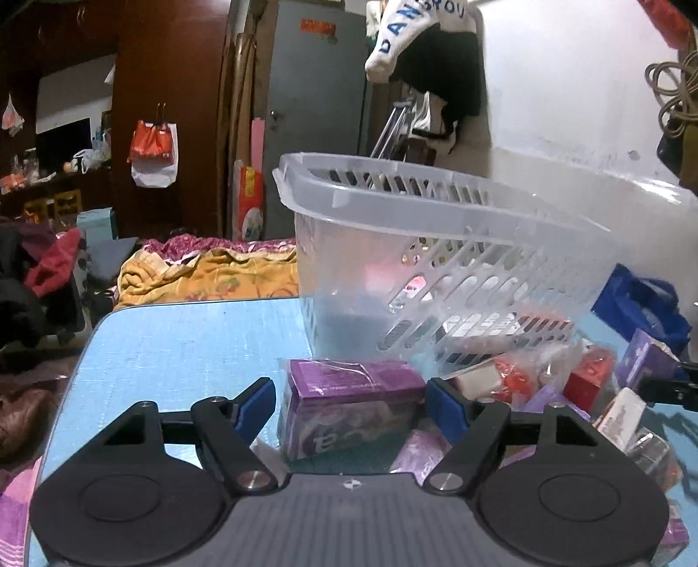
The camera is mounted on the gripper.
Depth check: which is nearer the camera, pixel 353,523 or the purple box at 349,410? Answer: Pixel 353,523.
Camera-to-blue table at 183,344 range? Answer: Approximately 22 cm.
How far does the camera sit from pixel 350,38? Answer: Approximately 189 cm.
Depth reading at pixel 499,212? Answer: Approximately 14 cm.
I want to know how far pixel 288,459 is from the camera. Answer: Approximately 15 cm.
